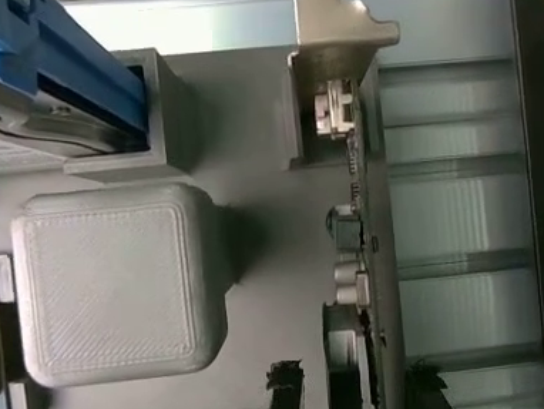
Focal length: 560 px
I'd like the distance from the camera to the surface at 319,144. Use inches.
8.0 inches
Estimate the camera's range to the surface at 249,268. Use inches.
8.7 inches
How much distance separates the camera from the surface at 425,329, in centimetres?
22.2 centimetres
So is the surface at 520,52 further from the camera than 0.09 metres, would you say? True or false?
true
